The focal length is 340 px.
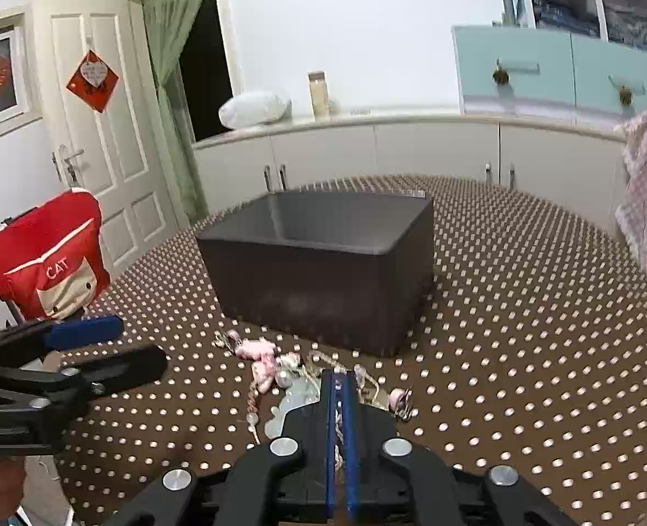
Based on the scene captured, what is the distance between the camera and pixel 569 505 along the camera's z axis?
8.5cm

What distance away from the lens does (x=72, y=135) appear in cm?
136.9

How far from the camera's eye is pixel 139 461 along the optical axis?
0.140 meters

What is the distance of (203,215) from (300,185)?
1586 mm

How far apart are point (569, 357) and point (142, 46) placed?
2651mm

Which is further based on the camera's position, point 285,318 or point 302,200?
point 302,200

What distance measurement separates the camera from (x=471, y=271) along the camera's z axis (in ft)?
0.831

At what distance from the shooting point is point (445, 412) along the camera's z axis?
0.147 m

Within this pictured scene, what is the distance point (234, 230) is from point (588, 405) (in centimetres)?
26.3

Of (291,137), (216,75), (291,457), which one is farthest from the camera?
(216,75)

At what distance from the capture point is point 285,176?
118.7 centimetres

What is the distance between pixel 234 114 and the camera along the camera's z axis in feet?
4.596

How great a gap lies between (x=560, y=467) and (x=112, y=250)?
210.9cm

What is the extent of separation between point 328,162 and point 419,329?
965mm

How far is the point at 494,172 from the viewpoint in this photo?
87.4 centimetres

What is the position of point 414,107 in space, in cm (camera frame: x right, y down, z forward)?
(37.1, -65.7, 128.9)

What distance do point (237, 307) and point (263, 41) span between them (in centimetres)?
164.5

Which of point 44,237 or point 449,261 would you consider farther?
point 44,237

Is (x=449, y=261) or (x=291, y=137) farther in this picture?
(x=291, y=137)

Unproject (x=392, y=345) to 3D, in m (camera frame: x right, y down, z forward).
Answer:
(0.038, 0.045, 0.182)

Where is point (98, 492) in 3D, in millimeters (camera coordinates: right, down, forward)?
(-122, 117, 121)

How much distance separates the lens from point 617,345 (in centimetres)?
15.1

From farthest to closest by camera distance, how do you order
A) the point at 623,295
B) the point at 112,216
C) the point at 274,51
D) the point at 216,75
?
the point at 216,75, the point at 112,216, the point at 274,51, the point at 623,295
